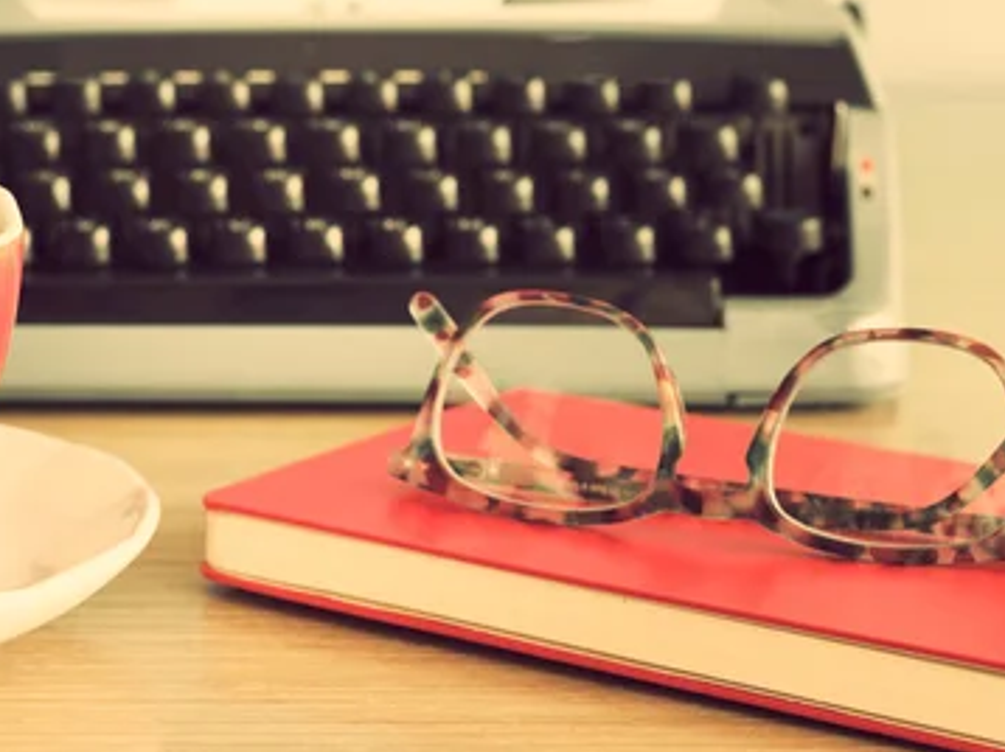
Question: Determine the length of the space bar.
Answer: 18cm

Question: So how far is the typewriter keyboard at column 374, row 172 from the space bar at column 349, row 296?
Answer: 4cm

Question: Of the typewriter and the eyeglasses, which sits deeper in the scene?
Answer: the typewriter

